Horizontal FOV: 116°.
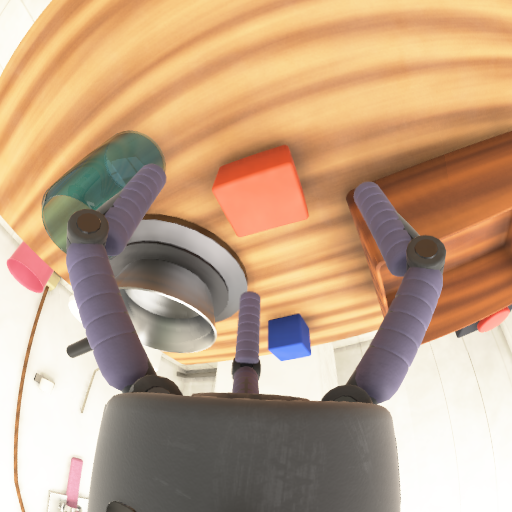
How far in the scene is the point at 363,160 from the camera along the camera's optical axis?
0.189m

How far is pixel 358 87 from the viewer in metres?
0.146

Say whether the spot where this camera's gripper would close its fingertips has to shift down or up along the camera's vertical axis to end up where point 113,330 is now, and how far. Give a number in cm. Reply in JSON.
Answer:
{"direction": "down", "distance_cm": 3.2}

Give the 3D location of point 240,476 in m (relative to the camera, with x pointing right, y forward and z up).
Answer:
(-0.002, 0.026, -0.031)

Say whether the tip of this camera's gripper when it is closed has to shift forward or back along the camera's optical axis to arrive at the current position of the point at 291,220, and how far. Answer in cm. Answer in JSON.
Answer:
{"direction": "forward", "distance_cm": 5.9}

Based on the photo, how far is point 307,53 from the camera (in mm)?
132

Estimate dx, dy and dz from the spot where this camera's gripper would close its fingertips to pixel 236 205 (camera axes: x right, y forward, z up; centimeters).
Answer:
(-1.5, 5.1, 2.3)

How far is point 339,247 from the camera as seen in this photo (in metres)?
0.260

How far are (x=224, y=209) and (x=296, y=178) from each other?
0.188ft

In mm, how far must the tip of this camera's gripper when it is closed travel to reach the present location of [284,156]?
69

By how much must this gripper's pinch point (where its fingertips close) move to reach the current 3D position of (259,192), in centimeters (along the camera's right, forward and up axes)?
(0.2, 4.3, 3.0)

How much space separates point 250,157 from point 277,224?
0.187 feet

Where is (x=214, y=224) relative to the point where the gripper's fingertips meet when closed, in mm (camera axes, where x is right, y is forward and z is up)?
(-41, 114, 17)

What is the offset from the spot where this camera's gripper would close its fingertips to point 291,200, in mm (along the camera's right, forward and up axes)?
(25, 47, 26)

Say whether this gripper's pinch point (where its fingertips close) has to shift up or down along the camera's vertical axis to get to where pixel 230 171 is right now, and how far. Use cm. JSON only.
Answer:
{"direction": "up", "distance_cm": 4.9}

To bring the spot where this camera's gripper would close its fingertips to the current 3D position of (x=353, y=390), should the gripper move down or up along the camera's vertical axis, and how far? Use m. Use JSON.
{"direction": "down", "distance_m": 0.047}

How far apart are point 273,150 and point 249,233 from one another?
2.68 inches

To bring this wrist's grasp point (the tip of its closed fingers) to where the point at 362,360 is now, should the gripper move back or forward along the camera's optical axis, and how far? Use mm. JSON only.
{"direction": "back", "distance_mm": 69}

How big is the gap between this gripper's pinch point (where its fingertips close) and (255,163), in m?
0.070

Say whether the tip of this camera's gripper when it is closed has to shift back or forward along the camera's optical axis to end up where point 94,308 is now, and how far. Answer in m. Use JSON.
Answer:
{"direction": "back", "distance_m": 0.075}
